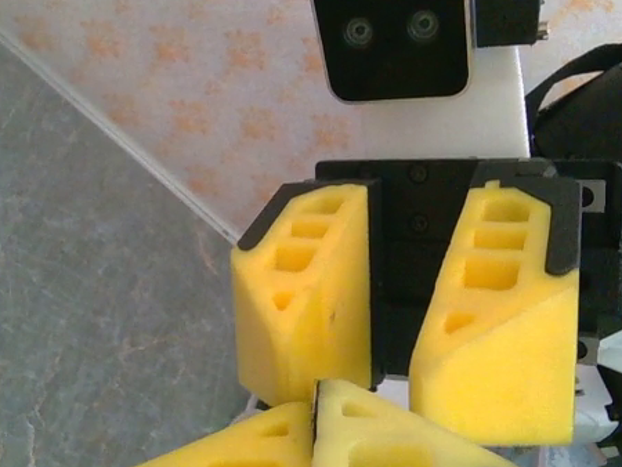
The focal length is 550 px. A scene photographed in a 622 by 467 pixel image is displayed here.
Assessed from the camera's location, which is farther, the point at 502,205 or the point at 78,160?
the point at 78,160

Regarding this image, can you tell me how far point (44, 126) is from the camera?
582mm

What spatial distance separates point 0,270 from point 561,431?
1.568ft

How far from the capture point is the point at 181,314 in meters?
0.574

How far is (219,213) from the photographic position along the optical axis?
727 millimetres

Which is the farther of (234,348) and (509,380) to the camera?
(234,348)

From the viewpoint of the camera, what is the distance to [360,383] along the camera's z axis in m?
0.152

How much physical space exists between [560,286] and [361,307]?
0.197 ft

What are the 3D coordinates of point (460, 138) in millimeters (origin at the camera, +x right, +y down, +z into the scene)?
(46, -29, 164)

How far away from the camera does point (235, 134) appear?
2.326 feet

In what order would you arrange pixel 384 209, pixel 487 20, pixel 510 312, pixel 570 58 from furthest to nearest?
pixel 570 58 → pixel 384 209 → pixel 487 20 → pixel 510 312

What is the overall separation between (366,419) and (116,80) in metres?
0.717

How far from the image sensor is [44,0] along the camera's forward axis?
66.2cm

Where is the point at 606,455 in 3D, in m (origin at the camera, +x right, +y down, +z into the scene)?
(0.240, 0.180, 0.447)

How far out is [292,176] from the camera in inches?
28.57

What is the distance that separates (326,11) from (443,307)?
0.313ft

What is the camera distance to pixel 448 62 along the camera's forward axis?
0.495ft

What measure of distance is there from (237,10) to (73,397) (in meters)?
0.442

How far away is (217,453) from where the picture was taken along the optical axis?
0.072 m

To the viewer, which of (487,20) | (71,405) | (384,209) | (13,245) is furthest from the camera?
(13,245)

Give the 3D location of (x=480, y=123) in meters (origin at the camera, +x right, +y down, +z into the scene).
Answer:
(0.050, -0.033, 0.160)

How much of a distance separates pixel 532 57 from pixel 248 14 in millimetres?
321
